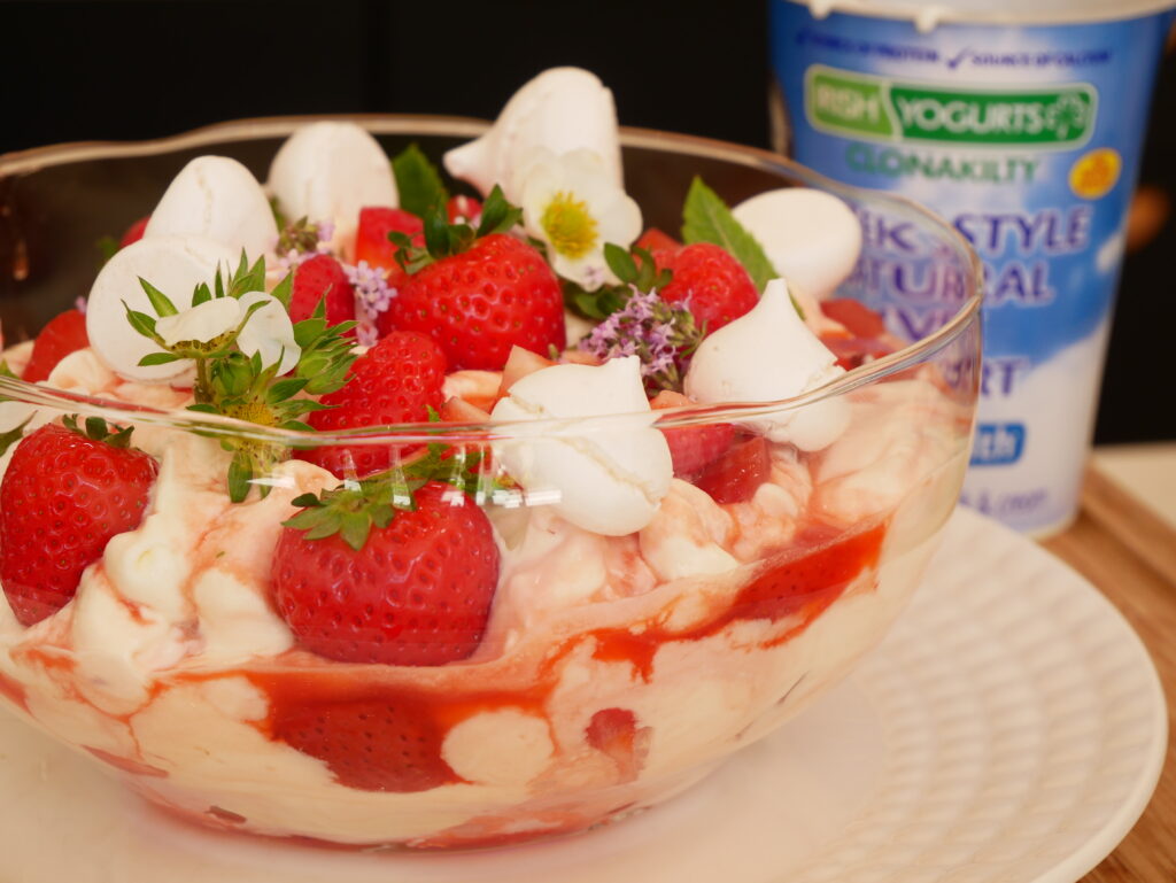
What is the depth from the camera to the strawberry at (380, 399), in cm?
48.5
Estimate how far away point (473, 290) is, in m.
0.504
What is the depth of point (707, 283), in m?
0.539
